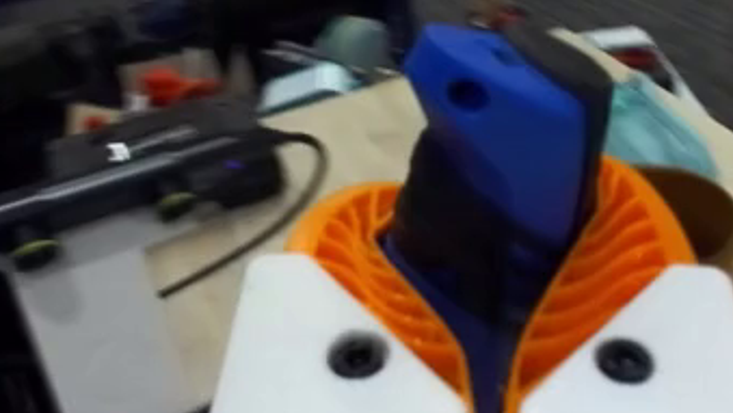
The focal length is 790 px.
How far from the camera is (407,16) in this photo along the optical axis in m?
2.27

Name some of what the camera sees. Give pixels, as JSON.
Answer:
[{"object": "screwdriver", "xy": [489, 182]}]

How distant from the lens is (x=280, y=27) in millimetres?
2260

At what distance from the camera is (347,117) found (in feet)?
3.14

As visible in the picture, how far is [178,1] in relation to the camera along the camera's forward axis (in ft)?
9.19

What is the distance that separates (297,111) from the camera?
987 millimetres

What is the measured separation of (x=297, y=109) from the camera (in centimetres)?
104.1
